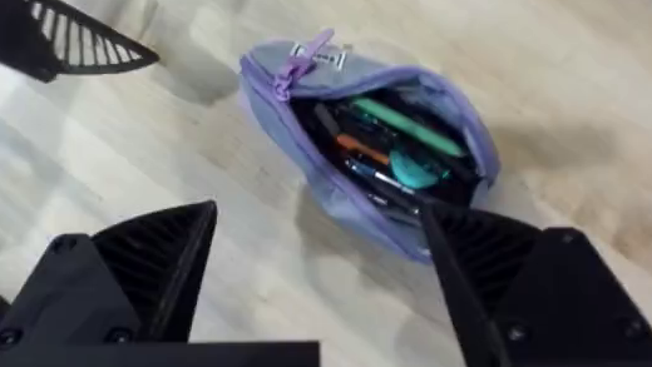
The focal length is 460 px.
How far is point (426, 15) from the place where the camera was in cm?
37.6

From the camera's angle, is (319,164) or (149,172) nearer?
(319,164)

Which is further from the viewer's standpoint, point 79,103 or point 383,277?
point 79,103

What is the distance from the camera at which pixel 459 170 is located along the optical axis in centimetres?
34.7

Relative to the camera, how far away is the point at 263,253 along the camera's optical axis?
0.411 m

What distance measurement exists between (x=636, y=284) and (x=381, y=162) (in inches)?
8.68

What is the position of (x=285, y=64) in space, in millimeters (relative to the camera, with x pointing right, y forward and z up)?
(-28, 314, 82)

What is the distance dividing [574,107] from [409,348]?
0.784 ft

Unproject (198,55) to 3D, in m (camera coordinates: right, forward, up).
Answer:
(-0.114, 0.406, 0.115)

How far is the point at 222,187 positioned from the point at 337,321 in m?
0.157

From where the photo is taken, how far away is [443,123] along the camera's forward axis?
13.61 inches

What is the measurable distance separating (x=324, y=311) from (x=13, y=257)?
31.6cm

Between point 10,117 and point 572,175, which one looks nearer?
point 572,175

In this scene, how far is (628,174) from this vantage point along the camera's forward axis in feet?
1.185

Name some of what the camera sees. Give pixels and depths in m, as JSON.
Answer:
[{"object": "green pen", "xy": [409, 129], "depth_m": 0.346}, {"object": "bag", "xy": [281, 112], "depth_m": 0.307}]

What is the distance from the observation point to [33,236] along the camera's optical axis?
44.5 cm

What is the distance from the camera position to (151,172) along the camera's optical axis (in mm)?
421

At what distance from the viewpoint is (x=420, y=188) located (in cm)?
34.3
